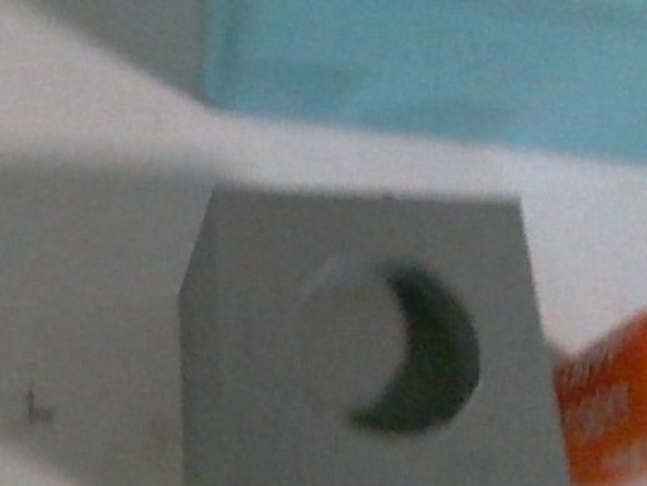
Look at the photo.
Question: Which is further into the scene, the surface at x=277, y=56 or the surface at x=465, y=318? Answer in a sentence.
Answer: The surface at x=277, y=56 is the farther one.

